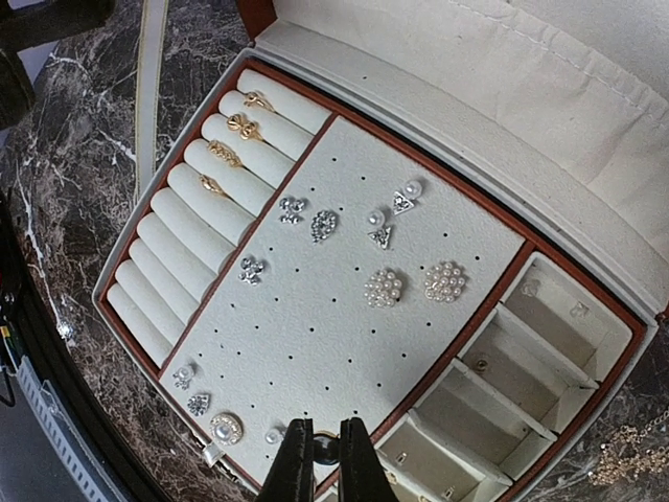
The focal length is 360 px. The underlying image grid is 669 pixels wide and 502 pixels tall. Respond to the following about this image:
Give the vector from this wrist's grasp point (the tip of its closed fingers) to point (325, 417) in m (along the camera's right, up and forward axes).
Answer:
(0.000, -0.013, 0.036)

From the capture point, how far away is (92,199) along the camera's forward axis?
272 millimetres

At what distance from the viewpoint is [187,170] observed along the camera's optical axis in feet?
0.531

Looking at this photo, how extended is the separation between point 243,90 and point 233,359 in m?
0.125

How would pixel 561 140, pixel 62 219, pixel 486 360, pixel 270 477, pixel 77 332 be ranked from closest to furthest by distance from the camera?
pixel 270 477 < pixel 561 140 < pixel 486 360 < pixel 77 332 < pixel 62 219

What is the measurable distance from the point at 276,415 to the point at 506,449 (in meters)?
0.099

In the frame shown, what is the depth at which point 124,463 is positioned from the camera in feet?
0.785

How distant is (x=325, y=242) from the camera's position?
136 millimetres

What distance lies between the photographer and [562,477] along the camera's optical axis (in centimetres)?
14.5

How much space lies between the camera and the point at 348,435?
0.268 ft

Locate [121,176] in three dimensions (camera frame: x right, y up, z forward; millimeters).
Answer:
(-169, 63, 261)

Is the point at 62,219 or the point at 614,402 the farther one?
the point at 62,219

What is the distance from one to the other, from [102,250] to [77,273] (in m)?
0.044

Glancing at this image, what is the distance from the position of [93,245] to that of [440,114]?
0.285 m

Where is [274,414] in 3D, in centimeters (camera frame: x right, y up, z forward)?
(-2.1, -6.7, 13.6)

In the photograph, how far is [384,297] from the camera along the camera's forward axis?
0.121m

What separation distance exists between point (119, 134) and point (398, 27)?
260 millimetres

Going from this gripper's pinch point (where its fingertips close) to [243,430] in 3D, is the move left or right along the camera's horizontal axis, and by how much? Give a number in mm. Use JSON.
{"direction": "left", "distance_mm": 36}

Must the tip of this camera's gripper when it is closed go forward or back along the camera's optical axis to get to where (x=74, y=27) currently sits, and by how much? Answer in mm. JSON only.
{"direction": "back", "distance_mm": 33}

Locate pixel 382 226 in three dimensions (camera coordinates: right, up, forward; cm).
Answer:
(2.1, 0.9, 12.8)

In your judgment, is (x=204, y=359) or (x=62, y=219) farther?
(x=62, y=219)

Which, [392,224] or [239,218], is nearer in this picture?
[392,224]

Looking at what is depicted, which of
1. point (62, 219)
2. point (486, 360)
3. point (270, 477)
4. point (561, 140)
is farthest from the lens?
point (62, 219)

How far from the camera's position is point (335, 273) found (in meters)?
0.134

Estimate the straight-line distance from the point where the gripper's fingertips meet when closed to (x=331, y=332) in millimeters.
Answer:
45

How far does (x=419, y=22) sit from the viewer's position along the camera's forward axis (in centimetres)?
10.5

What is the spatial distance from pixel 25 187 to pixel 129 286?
1.047 feet
